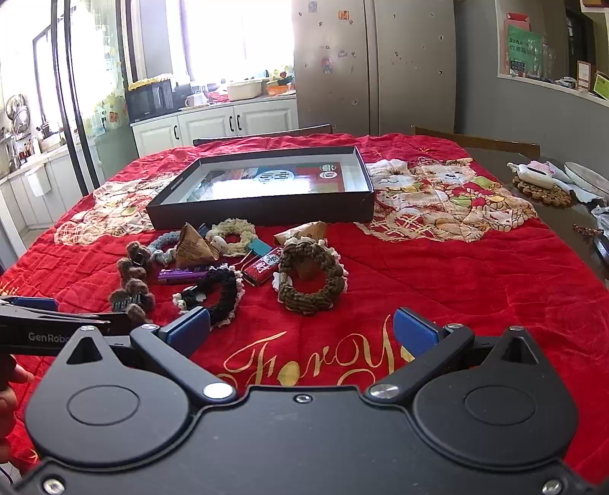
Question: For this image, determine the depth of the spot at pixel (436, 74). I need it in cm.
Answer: Around 124.0 cm

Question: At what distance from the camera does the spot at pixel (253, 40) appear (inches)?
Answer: Around 73.7 in

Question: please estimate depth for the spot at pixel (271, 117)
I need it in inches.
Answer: Around 71.0 in

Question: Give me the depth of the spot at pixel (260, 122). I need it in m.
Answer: Around 1.825 m

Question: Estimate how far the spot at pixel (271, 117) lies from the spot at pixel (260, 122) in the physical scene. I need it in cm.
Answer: Around 8.7 cm

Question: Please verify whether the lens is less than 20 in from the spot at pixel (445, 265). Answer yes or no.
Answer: Yes

